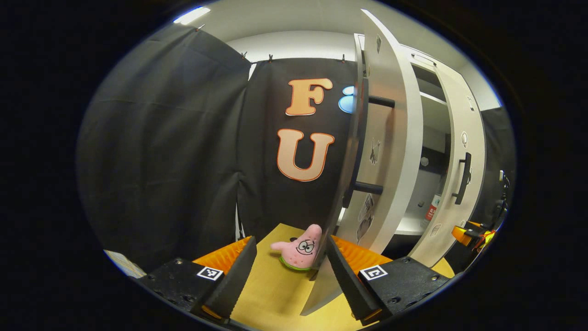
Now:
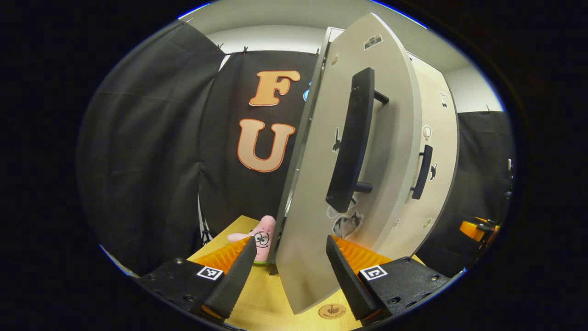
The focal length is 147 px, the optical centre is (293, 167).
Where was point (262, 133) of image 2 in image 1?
[302, 142]
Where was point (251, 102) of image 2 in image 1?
[287, 112]
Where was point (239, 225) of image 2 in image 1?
[279, 233]
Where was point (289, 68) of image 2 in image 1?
[320, 76]
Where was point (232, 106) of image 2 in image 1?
[268, 116]
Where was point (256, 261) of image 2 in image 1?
[298, 267]
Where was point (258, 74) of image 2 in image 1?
[290, 83]
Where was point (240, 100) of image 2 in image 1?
[275, 110]
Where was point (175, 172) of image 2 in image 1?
[214, 182]
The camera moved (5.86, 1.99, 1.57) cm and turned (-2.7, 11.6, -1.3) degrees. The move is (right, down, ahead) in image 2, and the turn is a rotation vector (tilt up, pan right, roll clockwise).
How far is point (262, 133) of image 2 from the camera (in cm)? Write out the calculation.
Same point in image 1: (302, 142)
Lens distortion: too large to triangulate
Depth by eye ≈ 75.8 cm
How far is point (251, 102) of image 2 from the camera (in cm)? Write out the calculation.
Same point in image 1: (287, 112)
Lens distortion: too large to triangulate
Depth by eye ≈ 76.1 cm
